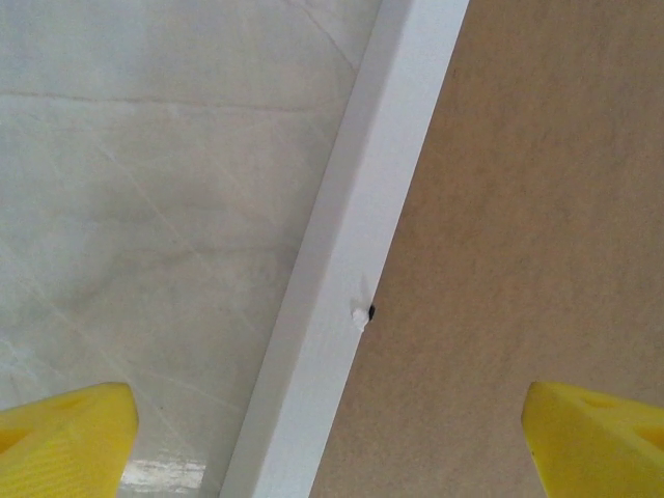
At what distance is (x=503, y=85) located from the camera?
0.162 metres

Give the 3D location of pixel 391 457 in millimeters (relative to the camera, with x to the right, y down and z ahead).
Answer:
(26, 81, 159)

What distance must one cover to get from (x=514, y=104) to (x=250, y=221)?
0.387 ft

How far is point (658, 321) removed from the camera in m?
0.215

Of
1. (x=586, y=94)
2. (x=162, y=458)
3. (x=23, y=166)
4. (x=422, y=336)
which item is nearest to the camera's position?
(x=23, y=166)

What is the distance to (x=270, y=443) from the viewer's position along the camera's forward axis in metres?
0.116

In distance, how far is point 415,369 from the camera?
0.159 metres

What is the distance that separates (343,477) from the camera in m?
0.151

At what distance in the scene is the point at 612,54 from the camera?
18.3cm

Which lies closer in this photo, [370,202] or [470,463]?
[370,202]

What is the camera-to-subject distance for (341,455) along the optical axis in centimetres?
15.0

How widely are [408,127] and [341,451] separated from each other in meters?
0.117

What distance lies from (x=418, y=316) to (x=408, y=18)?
10.2 centimetres

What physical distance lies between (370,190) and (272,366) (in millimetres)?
63

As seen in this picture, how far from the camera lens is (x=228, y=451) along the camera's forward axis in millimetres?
134

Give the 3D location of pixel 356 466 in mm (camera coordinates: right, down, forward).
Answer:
(11, 82, 153)

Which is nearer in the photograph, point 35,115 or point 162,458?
point 35,115
